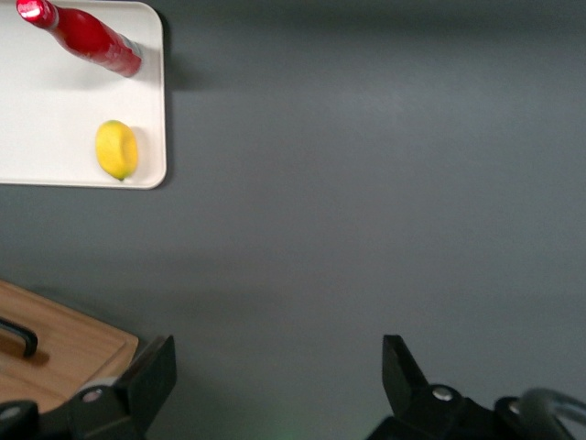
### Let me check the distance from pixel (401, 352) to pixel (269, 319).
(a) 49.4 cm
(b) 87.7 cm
(a)

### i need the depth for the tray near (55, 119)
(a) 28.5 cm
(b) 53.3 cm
(b)

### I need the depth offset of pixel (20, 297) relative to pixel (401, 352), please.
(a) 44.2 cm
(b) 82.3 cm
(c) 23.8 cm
(a)

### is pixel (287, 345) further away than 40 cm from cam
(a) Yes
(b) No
(a)

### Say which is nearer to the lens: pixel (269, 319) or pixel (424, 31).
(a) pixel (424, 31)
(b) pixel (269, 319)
(a)

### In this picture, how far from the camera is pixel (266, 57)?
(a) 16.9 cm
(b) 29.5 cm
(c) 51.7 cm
(c)

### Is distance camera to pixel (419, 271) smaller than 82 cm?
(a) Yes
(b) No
(a)

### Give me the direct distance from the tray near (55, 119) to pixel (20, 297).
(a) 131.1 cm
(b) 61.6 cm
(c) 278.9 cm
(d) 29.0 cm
(d)

